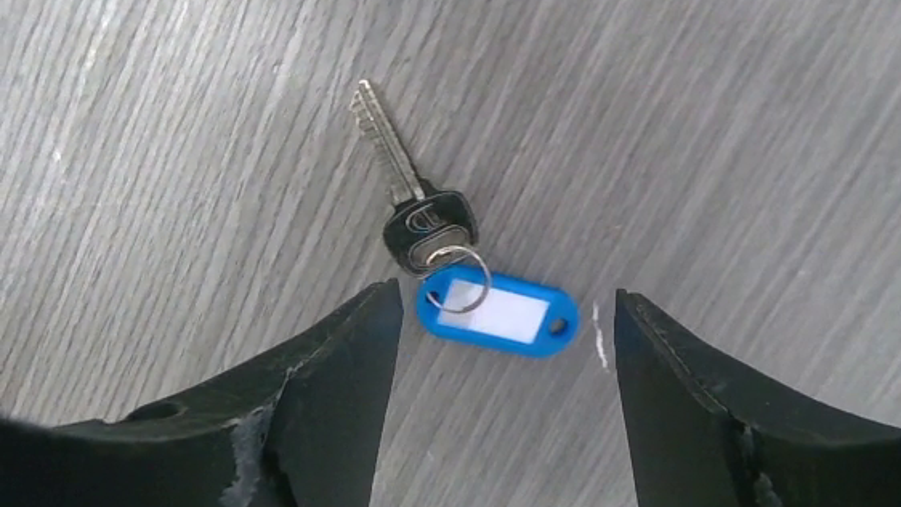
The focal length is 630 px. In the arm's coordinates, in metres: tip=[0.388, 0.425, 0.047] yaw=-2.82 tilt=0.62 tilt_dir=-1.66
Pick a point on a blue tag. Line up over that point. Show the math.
Blue tag: at (525, 318)
Going straight down, the gripper lands at: (480, 265)
Offset right in the picture ≈ 0.013 m
Offset up in the picture ≈ -0.017 m
Picture right, in the arm's axes = (cos(yaw), sin(yaw)) = (cos(-2.82), sin(-2.82)) = (-0.949, -0.316)
Picture up, in the arm's axes = (-sin(yaw), cos(yaw)) = (0.316, -0.949)
Move = offset right × picture right + offset up × picture up = 0.013 × (-0.949, -0.316) + (-0.017) × (0.316, -0.949) = (-0.018, 0.012) m
Target = tip + move = (0.388, 0.425) + (-0.018, 0.012) = (0.370, 0.437) m
Distance to move = √((-0.018)² + 0.012²) = 0.022 m
Lined up before the move (within 0.02 m)? 0.022 ≥ 0.02, so no
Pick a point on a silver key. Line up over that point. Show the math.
Silver key: at (375, 125)
Going straight down, the gripper lands at: (480, 265)
Offset right in the picture ≈ -0.025 m
Offset up in the picture ≈ 0.038 m
Picture right, in the arm's axes = (cos(yaw), sin(yaw)) = (cos(-2.82), sin(-2.82)) = (-0.949, -0.316)
Picture up, in the arm's axes = (-sin(yaw), cos(yaw)) = (0.316, -0.949)
Move = offset right × picture right + offset up × picture up = -0.025 × (-0.949, -0.316) + 0.038 × (0.316, -0.949) = (0.036, -0.028) m
Target = tip + move = (0.388, 0.425) + (0.036, -0.028) = (0.424, 0.397) m
Distance to move = √(0.036² + (-0.028)²) = 0.046 m
Lined up before the move (within 0.02 m)? 0.046 ≥ 0.02, so no
